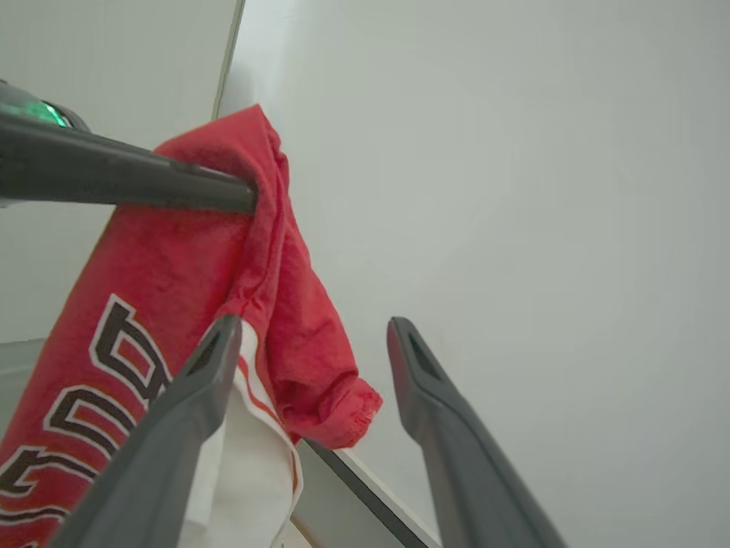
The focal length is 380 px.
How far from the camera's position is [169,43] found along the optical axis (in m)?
0.541

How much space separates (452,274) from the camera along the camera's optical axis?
2.020 feet

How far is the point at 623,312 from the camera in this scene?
18.94 inches

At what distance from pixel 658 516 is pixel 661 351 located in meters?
0.206

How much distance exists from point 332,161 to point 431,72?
0.782ft

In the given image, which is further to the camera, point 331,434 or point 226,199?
point 331,434

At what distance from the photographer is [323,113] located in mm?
777

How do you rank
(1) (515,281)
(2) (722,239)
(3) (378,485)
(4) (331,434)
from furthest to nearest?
1. (3) (378,485)
2. (1) (515,281)
3. (2) (722,239)
4. (4) (331,434)

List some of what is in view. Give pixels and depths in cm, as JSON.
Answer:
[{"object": "jersey", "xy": [168, 259], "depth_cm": 11.2}]

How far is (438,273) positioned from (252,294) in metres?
0.535

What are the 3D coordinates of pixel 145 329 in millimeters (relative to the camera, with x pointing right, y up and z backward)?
(-71, -18, -110)

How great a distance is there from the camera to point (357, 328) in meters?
0.734

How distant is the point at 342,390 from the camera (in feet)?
0.448

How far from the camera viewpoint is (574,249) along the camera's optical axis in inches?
20.25

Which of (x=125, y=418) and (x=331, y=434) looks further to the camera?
(x=331, y=434)

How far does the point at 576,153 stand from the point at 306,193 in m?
0.500

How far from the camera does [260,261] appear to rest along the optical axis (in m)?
0.120

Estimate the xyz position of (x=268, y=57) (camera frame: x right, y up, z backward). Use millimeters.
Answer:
(-220, 491, -845)
